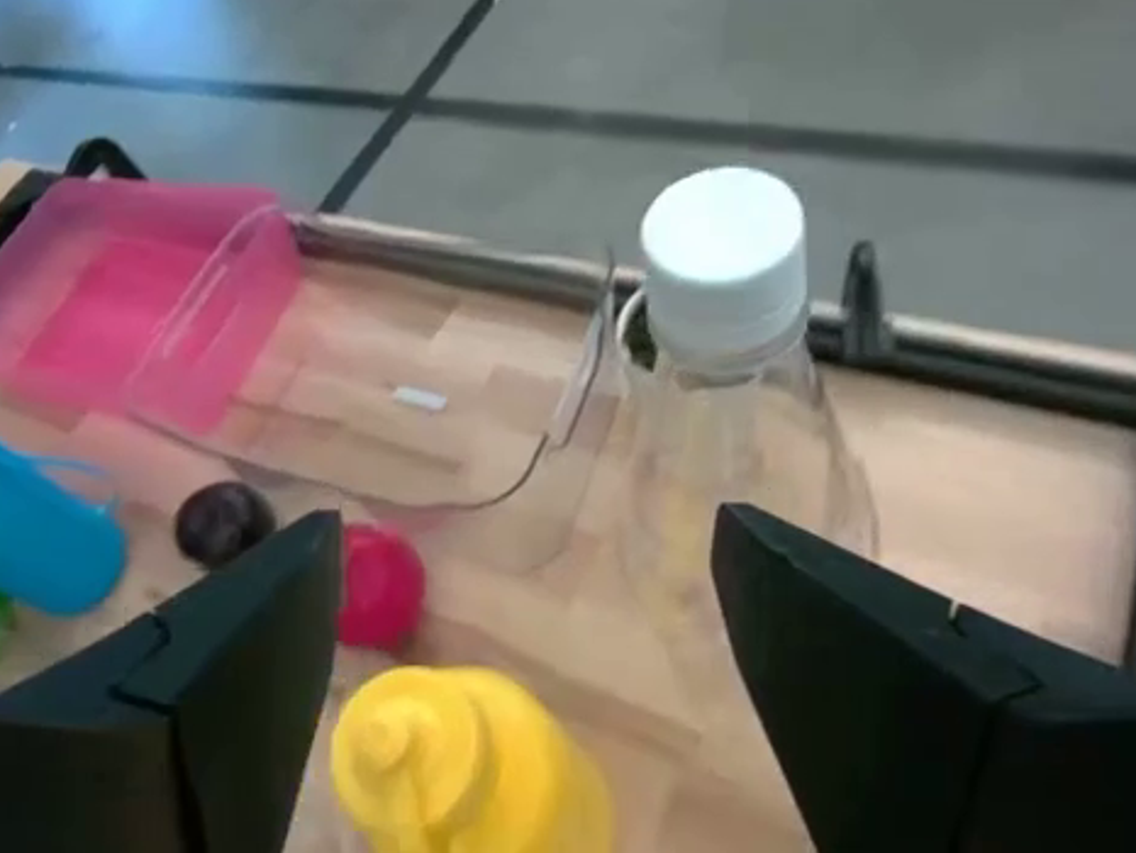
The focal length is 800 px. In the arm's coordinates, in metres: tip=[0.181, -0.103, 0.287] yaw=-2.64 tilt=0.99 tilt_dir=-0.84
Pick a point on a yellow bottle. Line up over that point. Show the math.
Yellow bottle: at (452, 751)
Where the gripper would land: (727, 820)
Gap right in the image ~ -0.060 m
Gap up in the image ~ 0.000 m
Image right, in the arm's axes = (cos(yaw), sin(yaw)) = (cos(-2.64), sin(-2.64)) = (-0.877, -0.481)
Image up, in the arm's axes = (-sin(yaw), cos(yaw)) = (0.481, -0.877)
Move = gap right * image right + gap up * image up = -0.060 * (-0.877, -0.481) + 0.000 * (0.481, -0.877) = (0.053, 0.029) m
New position = tip + move = (0.181, -0.103) + (0.053, 0.029) = (0.234, -0.074) m
Distance to move = sqrt(0.053**2 + 0.029**2) = 0.060 m
Already lined up (within 0.02 m)? 0.060 >= 0.02, so no
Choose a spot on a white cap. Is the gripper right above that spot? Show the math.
White cap: at (720, 252)
Where the gripper would land: (727, 820)
Gap right in the image ~ 0.032 m
Gap up in the image ~ 0.059 m
Image right, in the arm's axes = (cos(yaw), sin(yaw)) = (cos(-2.64), sin(-2.64)) = (-0.877, -0.481)
Image up, in the arm's axes = (-sin(yaw), cos(yaw)) = (0.481, -0.877)
Move = gap right * image right + gap up * image up = 0.032 * (-0.877, -0.481) + 0.059 * (0.481, -0.877) = (0.000, -0.067) m
New position = tip + move = (0.181, -0.103) + (0.000, -0.067) = (0.181, -0.170) m
Distance to move = sqrt(0.000**2 + (-0.067)**2) = 0.067 m
Lined up (within 0.02 m)? 0.067 >= 0.02, so no
